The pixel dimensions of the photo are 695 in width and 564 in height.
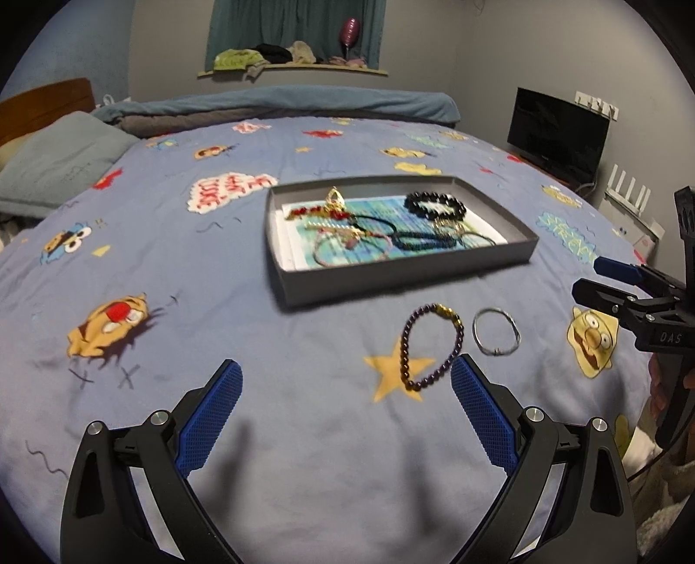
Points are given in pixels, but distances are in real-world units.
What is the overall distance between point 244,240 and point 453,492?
0.974ft

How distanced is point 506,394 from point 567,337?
0.668ft

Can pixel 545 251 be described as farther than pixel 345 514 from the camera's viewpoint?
Yes

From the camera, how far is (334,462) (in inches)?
5.03

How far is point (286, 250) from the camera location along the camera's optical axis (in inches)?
10.58

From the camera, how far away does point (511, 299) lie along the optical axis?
0.745ft

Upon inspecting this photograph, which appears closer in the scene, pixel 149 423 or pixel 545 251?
pixel 149 423

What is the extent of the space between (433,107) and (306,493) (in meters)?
1.460

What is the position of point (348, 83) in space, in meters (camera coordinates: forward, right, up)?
(1.831, 0.009, 1.769)

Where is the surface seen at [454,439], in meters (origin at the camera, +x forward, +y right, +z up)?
(0.141, 0.068, -0.098)

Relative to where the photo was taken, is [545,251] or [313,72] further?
[313,72]

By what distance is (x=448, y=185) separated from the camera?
394 millimetres

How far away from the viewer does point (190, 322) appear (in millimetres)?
190

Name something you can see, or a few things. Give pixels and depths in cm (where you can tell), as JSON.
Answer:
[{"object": "monitor", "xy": [558, 132]}, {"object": "beaded bracelet", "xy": [430, 345]}, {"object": "shallow tray", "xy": [404, 278], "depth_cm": 22.6}, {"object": "bedspread", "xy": [217, 330], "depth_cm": 18.7}, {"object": "wire bangle", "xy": [496, 332]}, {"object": "large-bead bracelet", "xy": [435, 205]}]

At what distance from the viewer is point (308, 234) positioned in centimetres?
29.3

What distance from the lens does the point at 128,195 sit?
1.178 feet

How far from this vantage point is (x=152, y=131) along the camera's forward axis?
0.763m

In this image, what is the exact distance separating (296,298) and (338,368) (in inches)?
2.58
